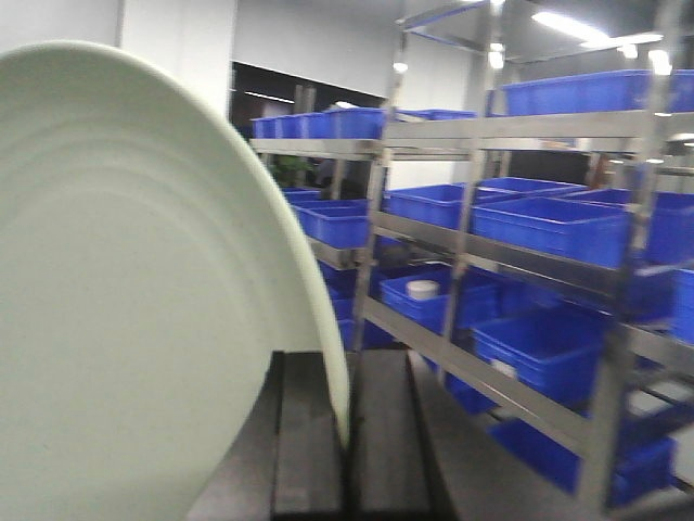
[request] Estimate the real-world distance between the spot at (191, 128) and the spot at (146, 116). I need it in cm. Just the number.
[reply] 1.9
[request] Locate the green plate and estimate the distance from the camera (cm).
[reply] (140, 293), 15.8 cm
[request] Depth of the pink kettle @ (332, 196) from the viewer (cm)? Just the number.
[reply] no pink kettle in view
